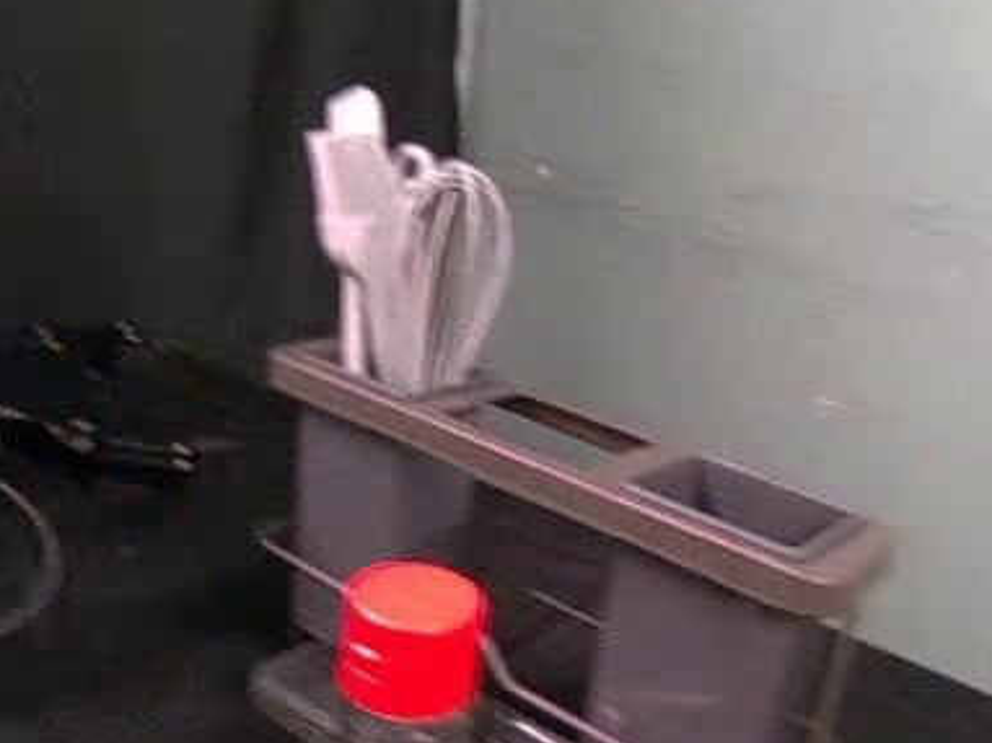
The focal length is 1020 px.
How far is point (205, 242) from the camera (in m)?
0.927
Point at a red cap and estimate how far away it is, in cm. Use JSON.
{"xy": [413, 630], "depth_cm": 20.3}
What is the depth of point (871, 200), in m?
0.794
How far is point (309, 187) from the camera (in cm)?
95.8
